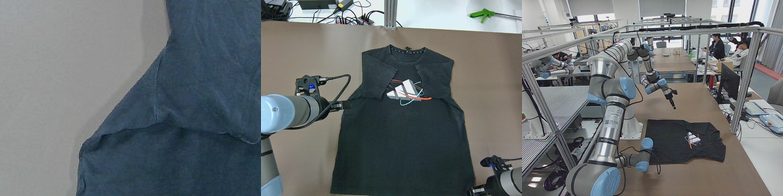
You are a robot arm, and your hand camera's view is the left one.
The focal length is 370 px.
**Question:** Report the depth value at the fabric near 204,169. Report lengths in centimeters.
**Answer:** Looks like 36.0 centimeters.

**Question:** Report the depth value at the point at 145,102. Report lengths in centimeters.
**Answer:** Looks like 35.6 centimeters.

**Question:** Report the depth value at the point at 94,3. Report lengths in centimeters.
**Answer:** Looks like 38.1 centimeters.

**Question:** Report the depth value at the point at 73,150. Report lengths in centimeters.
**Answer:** Looks like 32.5 centimeters.

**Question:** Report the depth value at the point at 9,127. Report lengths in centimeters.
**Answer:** Looks like 31.6 centimeters.

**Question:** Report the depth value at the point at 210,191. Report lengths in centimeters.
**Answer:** Looks like 35.5 centimeters.

